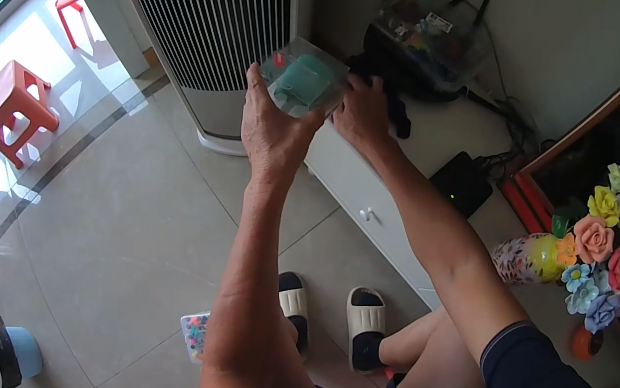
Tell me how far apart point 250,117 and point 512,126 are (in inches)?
21.81

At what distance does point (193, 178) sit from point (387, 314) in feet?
2.323

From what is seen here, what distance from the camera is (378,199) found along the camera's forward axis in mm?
655

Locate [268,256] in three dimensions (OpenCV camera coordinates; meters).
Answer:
(-0.046, 0.071, 0.338)

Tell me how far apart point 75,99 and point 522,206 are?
2.817 metres

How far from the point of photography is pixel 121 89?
977 mm

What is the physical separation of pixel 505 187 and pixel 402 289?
45.2 cm

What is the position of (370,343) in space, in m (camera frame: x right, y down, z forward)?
(0.157, 0.407, 0.749)

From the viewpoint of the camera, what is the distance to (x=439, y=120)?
53.8 centimetres

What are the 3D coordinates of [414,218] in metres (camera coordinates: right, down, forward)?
(0.138, 0.034, 0.390)

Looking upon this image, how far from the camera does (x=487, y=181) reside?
20.27 inches

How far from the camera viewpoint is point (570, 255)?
10.14 inches

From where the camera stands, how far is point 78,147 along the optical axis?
0.917 m

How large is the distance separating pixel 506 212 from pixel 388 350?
0.390m

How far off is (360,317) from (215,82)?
67.4 cm

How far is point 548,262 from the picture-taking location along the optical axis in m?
0.344

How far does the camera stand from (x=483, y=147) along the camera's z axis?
20.77 inches

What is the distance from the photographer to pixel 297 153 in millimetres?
343
